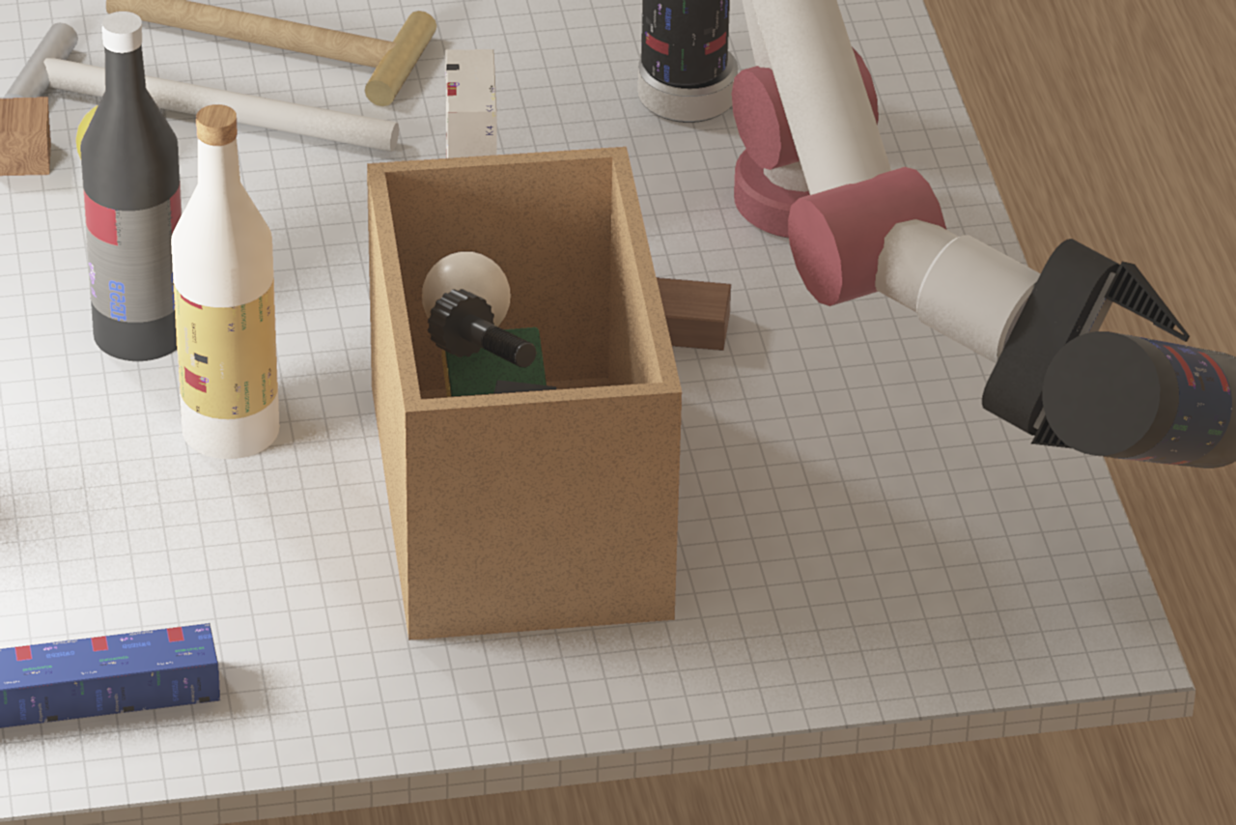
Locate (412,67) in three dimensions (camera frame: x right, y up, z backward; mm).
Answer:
(-176, 296, -4100)

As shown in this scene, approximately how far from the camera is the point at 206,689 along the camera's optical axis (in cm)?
348.6

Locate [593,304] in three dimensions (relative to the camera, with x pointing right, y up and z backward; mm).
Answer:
(-19, 84, -3741)

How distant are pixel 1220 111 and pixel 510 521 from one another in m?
1.880

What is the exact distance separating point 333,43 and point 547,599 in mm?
749

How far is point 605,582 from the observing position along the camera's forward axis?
3.540m

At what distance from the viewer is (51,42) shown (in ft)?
13.424

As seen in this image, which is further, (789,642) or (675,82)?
(675,82)

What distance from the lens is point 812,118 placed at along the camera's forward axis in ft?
12.010

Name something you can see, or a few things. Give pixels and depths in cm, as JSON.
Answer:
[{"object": "bolt", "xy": [474, 329], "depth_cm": 354.6}]

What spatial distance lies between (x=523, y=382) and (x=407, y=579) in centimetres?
20.1

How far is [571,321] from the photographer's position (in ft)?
12.299

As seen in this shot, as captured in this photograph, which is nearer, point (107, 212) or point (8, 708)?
point (8, 708)

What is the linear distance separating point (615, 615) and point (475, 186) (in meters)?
0.353

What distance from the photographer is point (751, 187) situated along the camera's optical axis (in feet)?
12.905

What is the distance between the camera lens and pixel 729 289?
383.5 centimetres

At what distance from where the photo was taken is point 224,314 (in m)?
3.618

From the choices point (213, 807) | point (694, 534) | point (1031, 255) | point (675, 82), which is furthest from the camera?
point (1031, 255)
